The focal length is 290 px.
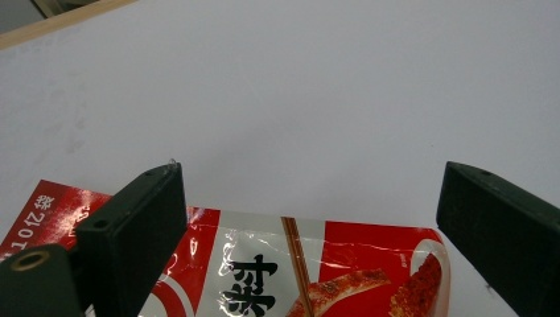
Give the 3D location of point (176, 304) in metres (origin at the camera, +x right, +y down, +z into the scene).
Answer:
(-0.050, 0.070, 0.137)

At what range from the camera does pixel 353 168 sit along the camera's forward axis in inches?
7.09

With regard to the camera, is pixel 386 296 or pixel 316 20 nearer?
pixel 386 296

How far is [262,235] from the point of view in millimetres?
150

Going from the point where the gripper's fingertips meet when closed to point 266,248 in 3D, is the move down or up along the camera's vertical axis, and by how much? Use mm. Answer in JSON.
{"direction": "down", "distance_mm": 38}

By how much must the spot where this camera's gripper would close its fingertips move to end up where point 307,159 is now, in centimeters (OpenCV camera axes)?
(0.8, -0.7, 7.3)

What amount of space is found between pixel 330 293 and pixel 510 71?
22.0 centimetres

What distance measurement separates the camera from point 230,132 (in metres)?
0.205

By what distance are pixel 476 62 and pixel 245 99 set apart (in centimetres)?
18.6

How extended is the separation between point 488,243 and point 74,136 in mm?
256

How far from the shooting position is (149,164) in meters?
0.195

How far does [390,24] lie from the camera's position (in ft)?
0.870

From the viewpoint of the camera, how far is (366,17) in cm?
27.3

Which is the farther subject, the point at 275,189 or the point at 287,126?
the point at 287,126

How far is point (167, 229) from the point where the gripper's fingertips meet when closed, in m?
0.054

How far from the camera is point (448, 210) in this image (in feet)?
0.298

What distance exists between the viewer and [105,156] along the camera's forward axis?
0.662 feet

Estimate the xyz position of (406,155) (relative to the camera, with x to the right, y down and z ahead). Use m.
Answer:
(0.080, -0.002, 0.183)

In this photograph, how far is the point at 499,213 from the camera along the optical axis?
0.236 ft

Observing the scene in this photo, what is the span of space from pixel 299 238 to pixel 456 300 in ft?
0.257

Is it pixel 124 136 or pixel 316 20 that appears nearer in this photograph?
pixel 124 136

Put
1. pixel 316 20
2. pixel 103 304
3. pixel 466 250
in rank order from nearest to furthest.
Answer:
pixel 103 304, pixel 466 250, pixel 316 20

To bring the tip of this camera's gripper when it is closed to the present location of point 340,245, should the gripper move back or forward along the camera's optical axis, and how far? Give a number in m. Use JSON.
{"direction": "forward", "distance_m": 0.024}

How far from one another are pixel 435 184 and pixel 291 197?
0.086m

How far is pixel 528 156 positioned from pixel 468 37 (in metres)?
0.125

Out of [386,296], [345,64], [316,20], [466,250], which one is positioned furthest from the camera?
[316,20]

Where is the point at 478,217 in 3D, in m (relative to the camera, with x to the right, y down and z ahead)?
(0.055, 0.016, 0.079)
